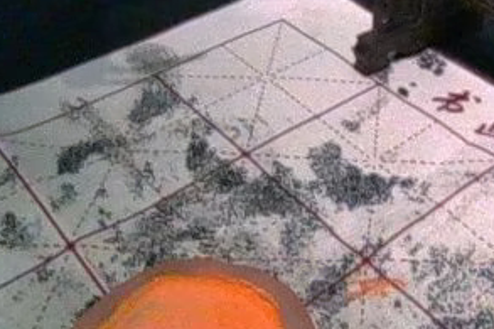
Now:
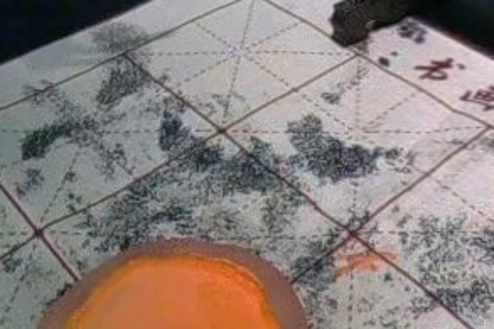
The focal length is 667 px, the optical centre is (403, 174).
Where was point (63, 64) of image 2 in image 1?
[98, 83]
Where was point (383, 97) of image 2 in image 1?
[401, 126]
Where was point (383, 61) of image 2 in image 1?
[402, 91]
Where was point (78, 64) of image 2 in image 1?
[112, 84]
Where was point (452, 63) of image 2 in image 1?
[469, 96]
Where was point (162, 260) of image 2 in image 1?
[185, 278]
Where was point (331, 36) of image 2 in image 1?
[353, 64]
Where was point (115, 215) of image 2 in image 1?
[142, 231]
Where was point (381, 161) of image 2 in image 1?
[397, 189]
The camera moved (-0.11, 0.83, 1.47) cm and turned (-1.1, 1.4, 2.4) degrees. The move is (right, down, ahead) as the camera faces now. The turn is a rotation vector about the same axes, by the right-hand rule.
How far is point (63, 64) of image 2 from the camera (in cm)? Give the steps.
Match in image 1: (98, 83)
Lens distortion: small
Without the rotation = (98, 83) rotated by (1.1, -1.4, -2.4) degrees = (73, 82)
Disparity in y = 82 - 64 = 18 px
Pixels from centre = 82 - 174 = -92 px
Depth = (focal length * move down - pixels from centre * move ahead) / disparity = (667 * 0.83 - (-92) * 1.47) / 18 = (553.61 - (-135.24)) / 18 = 688.85 / 18 = 38.3 cm
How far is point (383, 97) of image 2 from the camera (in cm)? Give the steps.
Match in image 1: (401, 126)
Lens distortion: small
Without the rotation = (401, 126) rotated by (1.1, -1.4, -2.4) degrees = (382, 114)
Disparity in y = 114 - 97 = 17 px
Pixels from centre = 114 - 174 = -60 px
Depth = (focal length * move down - pixels from centre * move ahead) / disparity = (667 * 0.83 - (-60) * 1.47) / 17 = (553.61 - (-88.2)) / 17 = 641.81 / 17 = 37.8 cm
